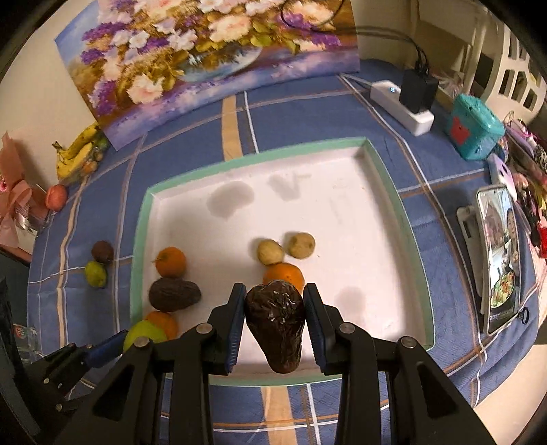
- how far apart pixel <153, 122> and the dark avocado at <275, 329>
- around 18 inches
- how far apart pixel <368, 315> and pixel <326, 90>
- around 14 inches
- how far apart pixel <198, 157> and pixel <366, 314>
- around 12 inches
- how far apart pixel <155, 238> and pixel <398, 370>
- around 11 inches
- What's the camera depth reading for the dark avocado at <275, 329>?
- around 4 inches
